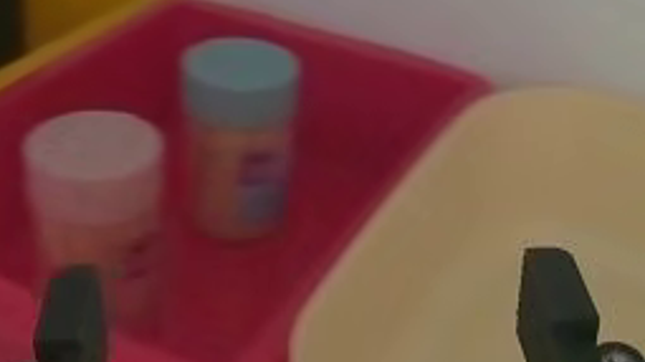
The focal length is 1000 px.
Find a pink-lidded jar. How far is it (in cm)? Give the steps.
Pixel: (97, 165)
Edge pixels: (36, 216), (160, 216)
Apparent span = 160 - 36 = 124 px
Physical span ~ 4.4 cm
Distance = focal length * physical span / apparent span = 1000 * 4.4 / 124 = 35.5 cm
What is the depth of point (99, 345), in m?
0.161
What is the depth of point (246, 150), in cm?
42.2
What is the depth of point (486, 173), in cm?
43.8
